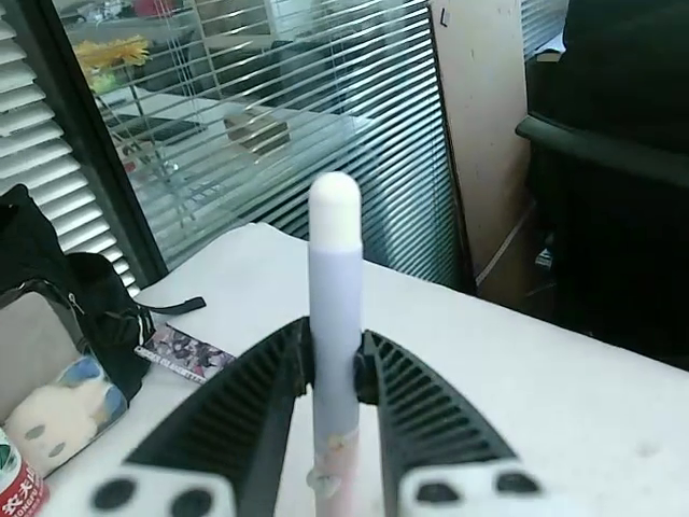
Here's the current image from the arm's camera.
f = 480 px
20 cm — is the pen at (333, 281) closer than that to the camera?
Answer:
yes
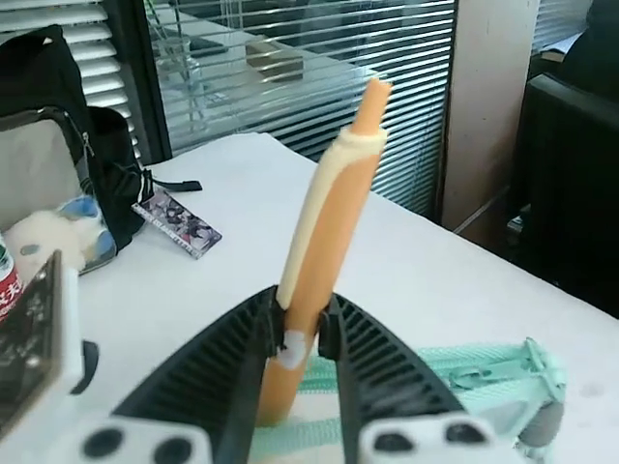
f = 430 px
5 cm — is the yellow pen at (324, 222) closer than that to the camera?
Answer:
no
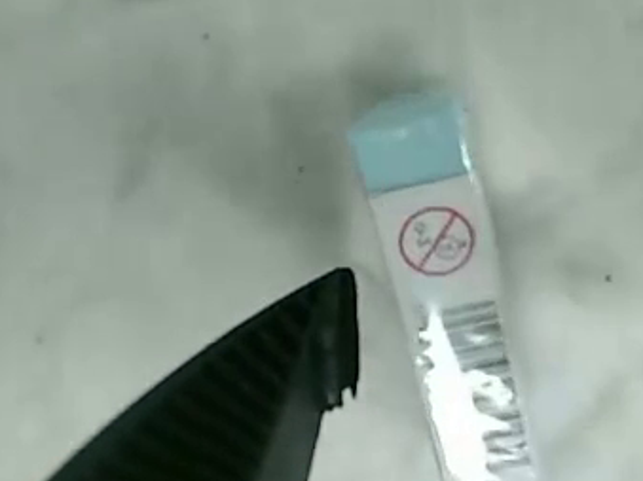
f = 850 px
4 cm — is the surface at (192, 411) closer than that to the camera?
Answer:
no
